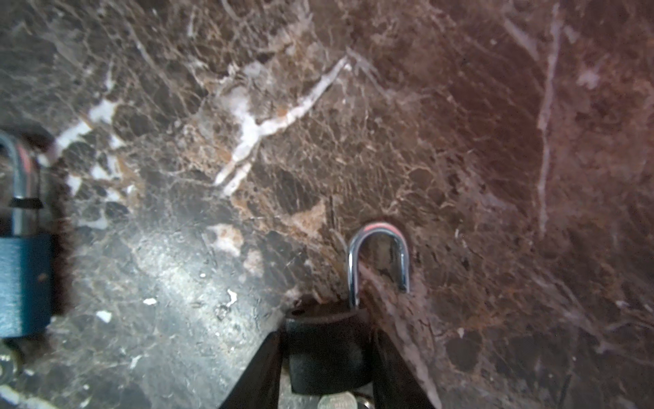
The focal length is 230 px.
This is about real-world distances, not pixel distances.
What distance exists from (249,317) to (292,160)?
2.52 inches

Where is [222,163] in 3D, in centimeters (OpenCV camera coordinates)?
(-4.1, -1.8, 9.3)

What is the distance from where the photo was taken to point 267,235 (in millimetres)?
95

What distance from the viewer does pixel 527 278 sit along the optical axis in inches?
3.87

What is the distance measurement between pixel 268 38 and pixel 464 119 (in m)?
0.084

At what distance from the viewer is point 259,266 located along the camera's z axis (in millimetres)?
96

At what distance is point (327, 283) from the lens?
9.7 cm

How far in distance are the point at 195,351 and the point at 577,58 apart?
0.638ft

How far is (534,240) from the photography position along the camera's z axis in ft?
0.319

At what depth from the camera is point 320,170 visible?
0.308 ft

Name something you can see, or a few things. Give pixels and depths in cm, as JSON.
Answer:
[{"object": "brown marble tabletop", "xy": [460, 141], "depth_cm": 9.4}, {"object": "small black padlock", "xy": [327, 353], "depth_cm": 8.5}, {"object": "chrome shackle", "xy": [378, 228], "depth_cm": 9.5}]

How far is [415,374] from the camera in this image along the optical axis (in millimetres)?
100

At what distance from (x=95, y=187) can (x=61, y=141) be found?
0.069ft

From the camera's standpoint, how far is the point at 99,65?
9.0 centimetres

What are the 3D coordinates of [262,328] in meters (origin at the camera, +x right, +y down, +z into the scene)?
(-0.026, 0.046, 0.097)
